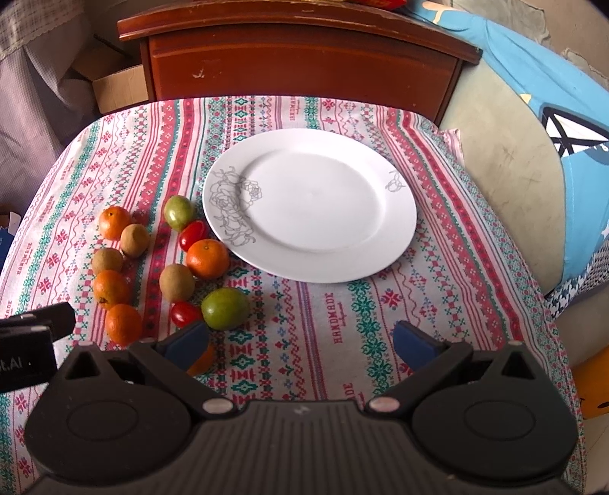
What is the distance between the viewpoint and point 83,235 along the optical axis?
0.22 meters

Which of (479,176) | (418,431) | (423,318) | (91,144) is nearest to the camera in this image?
(418,431)

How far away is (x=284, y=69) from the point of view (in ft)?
1.00

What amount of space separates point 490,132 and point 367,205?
251 mm

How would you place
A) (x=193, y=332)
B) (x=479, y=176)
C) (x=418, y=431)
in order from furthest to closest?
(x=479, y=176) > (x=193, y=332) > (x=418, y=431)

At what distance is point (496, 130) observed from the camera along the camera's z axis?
0.998 feet

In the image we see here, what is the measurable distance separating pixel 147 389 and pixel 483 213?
1.160 ft

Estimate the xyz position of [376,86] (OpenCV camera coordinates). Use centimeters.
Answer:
(10.8, -24.4, 34.3)

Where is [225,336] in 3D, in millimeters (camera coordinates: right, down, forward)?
(-53, 56, 191)

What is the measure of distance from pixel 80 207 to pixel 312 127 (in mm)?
302

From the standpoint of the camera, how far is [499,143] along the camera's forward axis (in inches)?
11.99

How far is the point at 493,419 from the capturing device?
0.04 meters

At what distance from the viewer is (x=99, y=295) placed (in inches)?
6.77

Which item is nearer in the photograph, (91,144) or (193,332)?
(193,332)

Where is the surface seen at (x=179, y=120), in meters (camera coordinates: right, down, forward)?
(-0.163, -0.183, 0.322)

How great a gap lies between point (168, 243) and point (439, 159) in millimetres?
350

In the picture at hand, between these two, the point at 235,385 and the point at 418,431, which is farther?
the point at 235,385

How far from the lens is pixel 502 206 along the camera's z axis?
1.059 ft

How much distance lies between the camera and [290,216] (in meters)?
0.26

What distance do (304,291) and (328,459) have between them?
17.7cm

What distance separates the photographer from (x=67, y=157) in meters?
0.28

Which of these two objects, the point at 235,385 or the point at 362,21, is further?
the point at 362,21

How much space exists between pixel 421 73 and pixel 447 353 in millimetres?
414
